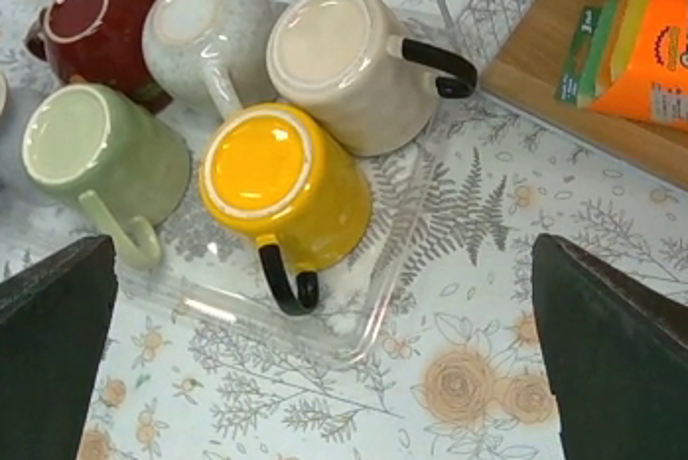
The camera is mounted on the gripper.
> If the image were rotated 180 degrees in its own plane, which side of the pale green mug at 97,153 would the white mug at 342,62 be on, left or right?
left
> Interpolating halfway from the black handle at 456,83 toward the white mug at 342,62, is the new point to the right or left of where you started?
left
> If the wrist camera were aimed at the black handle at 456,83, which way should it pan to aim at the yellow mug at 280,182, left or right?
left
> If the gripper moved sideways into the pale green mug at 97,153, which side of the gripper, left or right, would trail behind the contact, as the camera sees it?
right
